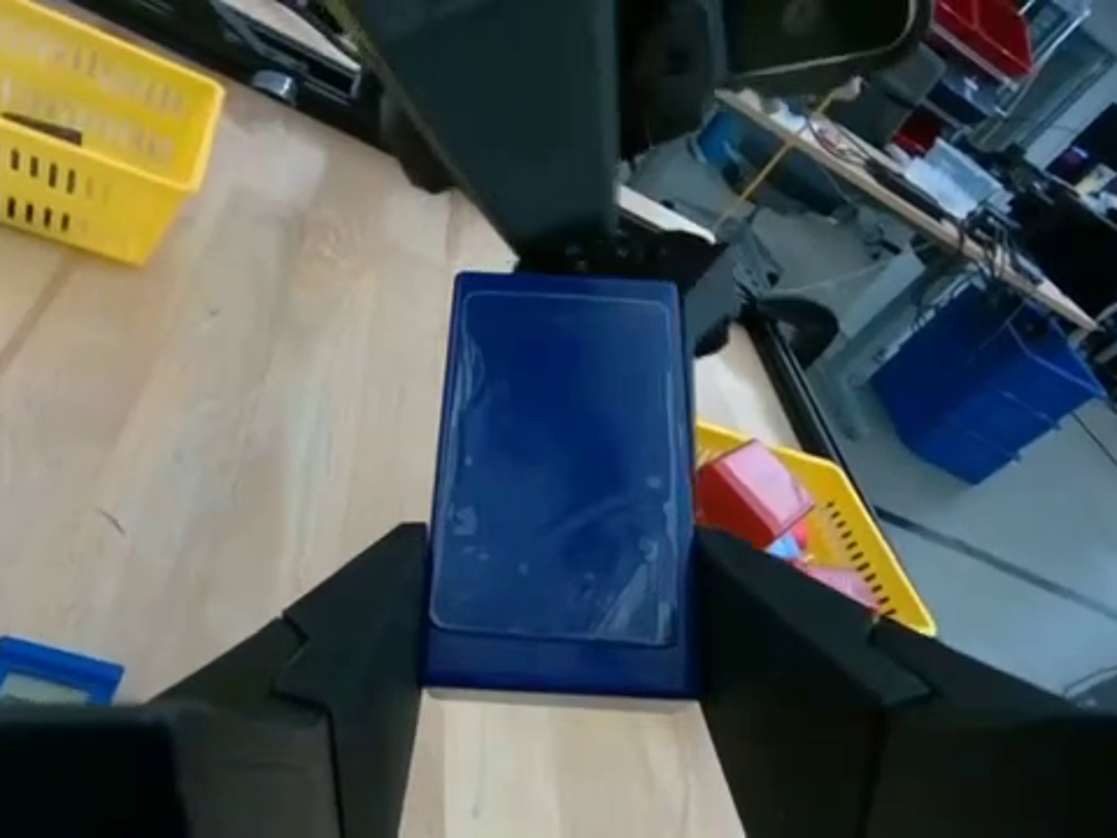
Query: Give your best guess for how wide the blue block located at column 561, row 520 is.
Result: 33 millimeters.
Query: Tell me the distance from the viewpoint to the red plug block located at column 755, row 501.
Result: 336 millimeters.
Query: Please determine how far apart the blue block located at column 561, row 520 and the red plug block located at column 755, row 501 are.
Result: 267 millimeters.
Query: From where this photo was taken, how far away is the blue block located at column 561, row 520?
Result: 95 millimeters.
